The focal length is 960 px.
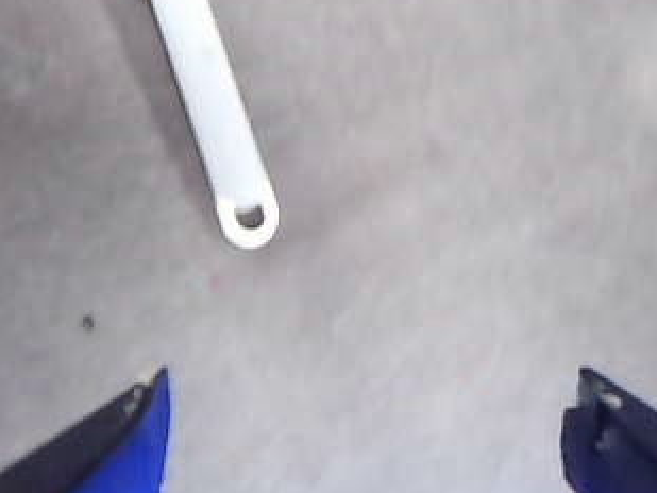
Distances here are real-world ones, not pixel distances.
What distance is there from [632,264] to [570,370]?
4.9 centimetres

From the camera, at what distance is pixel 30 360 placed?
0.316 metres

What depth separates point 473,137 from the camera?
0.364 m

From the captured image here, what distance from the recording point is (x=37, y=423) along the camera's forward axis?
31.2 cm

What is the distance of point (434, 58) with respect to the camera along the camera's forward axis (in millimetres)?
369

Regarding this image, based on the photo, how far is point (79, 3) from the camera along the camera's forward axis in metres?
0.349

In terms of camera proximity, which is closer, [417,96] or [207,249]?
[207,249]

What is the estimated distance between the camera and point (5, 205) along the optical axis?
1.072ft

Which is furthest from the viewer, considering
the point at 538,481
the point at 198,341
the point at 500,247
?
the point at 500,247

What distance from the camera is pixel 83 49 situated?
0.345 meters

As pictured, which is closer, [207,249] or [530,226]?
[207,249]

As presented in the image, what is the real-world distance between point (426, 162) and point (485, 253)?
0.041 m

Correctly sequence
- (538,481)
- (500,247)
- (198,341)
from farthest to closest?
(500,247), (198,341), (538,481)

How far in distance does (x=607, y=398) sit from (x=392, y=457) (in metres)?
0.232

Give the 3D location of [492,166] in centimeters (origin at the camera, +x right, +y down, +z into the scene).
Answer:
(6.2, -3.0, 36.2)

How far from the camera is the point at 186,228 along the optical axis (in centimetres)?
33.6

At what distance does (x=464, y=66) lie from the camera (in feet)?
1.216

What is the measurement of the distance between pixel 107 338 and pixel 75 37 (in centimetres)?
10.9

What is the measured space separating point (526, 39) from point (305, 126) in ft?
0.325

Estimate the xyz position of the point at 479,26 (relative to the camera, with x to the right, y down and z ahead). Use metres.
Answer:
(0.060, -0.087, 0.377)

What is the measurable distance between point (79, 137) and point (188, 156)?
37 mm

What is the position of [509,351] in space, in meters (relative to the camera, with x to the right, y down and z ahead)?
(0.065, 0.038, 0.345)
